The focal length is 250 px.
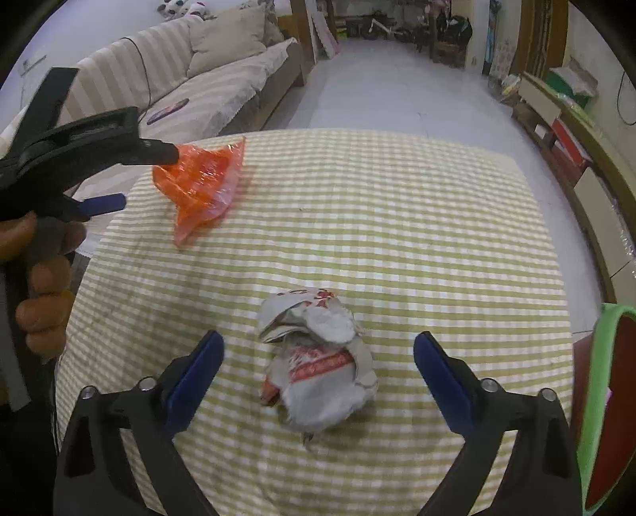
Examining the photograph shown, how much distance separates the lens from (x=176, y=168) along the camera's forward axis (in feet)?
0.63

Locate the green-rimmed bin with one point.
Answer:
(600, 397)

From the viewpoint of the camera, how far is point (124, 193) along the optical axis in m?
0.37

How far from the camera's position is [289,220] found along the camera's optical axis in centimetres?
19.8

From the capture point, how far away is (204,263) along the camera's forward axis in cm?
18.7

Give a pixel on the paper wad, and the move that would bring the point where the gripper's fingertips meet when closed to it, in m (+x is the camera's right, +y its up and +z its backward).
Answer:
[318,365], offset (-0.001, -0.003, 0.037)

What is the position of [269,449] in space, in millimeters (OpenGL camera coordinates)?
(-30, -112, -118)

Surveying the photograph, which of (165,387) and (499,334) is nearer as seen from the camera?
(165,387)

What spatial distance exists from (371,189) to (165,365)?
0.23 m

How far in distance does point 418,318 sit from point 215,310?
143mm

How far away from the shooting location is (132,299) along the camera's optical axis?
7.04 inches

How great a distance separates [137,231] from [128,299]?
86 mm

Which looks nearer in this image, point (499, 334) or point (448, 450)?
point (448, 450)

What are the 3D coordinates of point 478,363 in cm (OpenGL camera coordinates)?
(10.6, -6.4, -12.7)

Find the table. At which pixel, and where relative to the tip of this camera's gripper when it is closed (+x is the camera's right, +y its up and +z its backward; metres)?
(397, 238), offset (0.059, 0.059, -0.050)

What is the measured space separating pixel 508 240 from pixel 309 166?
0.667 feet

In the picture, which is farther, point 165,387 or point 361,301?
point 361,301

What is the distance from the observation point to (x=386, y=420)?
121mm

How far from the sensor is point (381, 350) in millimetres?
142

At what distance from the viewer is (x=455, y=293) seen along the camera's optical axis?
0.501 feet
